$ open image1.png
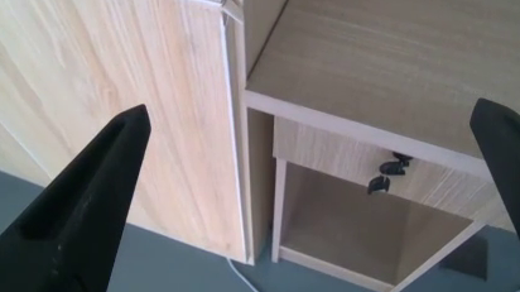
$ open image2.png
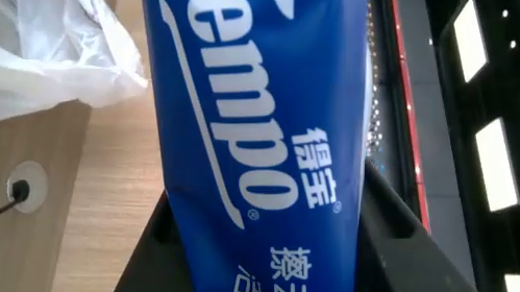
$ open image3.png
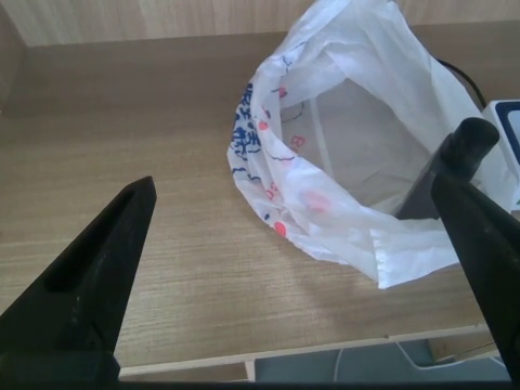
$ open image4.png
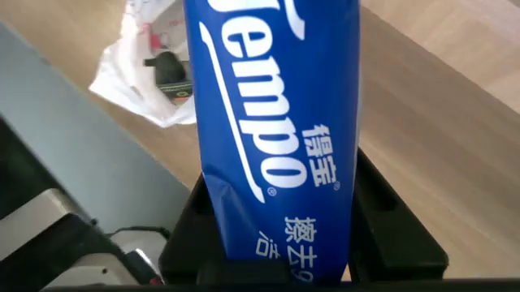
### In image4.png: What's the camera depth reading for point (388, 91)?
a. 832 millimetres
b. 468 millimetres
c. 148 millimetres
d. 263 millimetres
b. 468 millimetres

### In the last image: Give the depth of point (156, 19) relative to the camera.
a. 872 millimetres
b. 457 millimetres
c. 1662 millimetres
b. 457 millimetres

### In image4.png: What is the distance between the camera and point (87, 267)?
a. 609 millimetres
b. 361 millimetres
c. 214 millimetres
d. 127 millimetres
b. 361 millimetres

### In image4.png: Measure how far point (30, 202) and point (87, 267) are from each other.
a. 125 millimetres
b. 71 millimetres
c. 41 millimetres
a. 125 millimetres

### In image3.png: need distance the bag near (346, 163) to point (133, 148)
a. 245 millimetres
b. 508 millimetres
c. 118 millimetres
a. 245 millimetres

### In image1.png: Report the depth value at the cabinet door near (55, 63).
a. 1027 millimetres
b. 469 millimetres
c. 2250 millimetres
b. 469 millimetres

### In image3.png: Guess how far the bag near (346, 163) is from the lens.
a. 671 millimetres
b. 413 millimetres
b. 413 millimetres

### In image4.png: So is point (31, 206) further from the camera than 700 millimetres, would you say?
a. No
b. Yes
a. No

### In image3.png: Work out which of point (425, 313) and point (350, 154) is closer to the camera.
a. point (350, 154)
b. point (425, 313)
b. point (425, 313)

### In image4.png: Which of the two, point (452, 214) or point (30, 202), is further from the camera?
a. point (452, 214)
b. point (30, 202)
a. point (452, 214)

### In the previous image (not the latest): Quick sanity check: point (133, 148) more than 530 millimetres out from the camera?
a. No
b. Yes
a. No

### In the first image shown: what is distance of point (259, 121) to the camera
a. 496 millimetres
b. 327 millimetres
a. 496 millimetres

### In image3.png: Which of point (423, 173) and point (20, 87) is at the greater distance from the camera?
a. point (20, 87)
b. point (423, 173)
a. point (20, 87)

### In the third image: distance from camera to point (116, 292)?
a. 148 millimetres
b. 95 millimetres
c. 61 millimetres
b. 95 millimetres

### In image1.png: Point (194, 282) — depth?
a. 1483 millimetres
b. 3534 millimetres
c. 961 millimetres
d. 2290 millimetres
c. 961 millimetres

